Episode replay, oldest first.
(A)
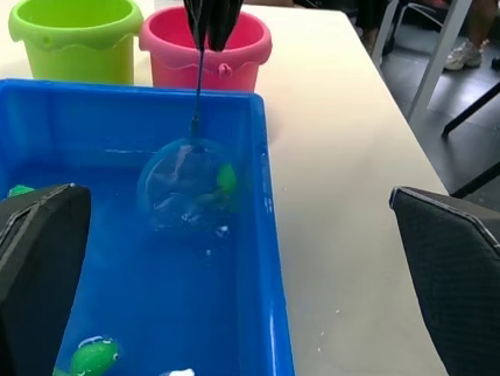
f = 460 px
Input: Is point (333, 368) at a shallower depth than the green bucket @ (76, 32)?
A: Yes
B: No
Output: A: Yes
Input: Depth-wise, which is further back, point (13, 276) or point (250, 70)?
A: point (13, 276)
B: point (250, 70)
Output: B: point (250, 70)
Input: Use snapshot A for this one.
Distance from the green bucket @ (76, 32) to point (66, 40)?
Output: 0.4 in.
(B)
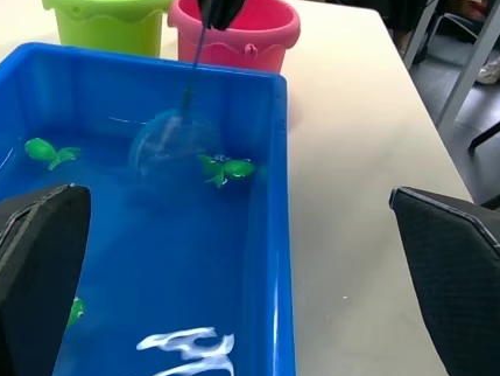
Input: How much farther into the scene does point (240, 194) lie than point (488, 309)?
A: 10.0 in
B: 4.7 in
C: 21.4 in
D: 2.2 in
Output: A: 10.0 in
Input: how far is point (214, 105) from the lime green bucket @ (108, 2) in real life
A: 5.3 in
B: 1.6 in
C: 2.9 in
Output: A: 5.3 in
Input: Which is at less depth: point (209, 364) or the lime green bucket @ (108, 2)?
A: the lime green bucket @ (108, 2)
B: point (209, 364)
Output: B: point (209, 364)
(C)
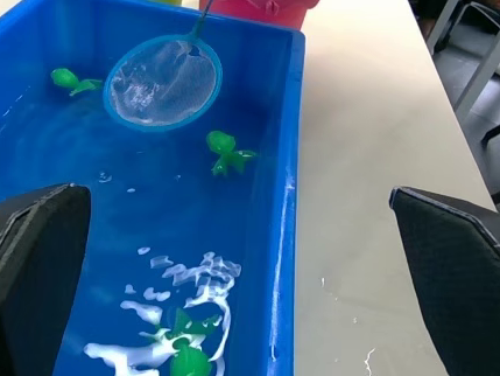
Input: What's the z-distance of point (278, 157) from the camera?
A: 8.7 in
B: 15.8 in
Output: A: 8.7 in
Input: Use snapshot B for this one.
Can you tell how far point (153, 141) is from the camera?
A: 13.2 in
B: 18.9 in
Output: A: 13.2 in
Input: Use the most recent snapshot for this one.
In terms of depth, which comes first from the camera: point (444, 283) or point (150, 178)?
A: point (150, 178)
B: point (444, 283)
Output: B: point (444, 283)
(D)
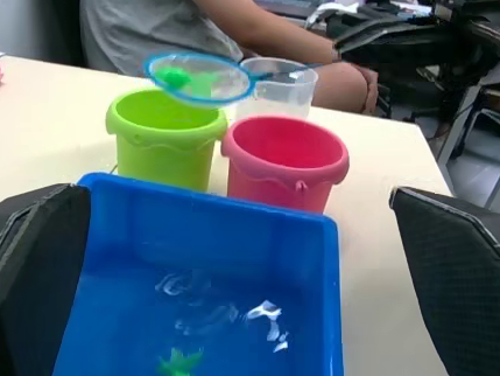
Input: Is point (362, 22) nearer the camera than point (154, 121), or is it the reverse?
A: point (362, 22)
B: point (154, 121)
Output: A: point (362, 22)
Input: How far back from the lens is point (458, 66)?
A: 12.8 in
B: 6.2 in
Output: A: 12.8 in
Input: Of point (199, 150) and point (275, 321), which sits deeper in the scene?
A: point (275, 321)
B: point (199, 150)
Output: B: point (199, 150)
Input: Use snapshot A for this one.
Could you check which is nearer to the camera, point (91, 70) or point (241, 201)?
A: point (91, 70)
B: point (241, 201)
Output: B: point (241, 201)
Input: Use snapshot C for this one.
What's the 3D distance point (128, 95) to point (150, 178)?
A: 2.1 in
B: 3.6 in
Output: A: 2.1 in
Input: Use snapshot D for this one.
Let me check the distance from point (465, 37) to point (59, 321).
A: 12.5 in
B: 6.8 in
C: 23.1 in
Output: A: 12.5 in
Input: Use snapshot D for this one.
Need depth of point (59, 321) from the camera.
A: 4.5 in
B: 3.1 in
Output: B: 3.1 in
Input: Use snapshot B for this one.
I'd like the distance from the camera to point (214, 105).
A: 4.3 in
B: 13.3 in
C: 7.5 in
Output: B: 13.3 in
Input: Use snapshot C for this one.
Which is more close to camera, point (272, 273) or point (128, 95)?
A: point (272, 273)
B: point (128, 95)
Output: A: point (272, 273)
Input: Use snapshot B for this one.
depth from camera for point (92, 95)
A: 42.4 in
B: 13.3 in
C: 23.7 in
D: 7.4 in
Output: B: 13.3 in
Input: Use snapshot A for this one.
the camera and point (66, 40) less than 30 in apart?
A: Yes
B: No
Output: A: Yes
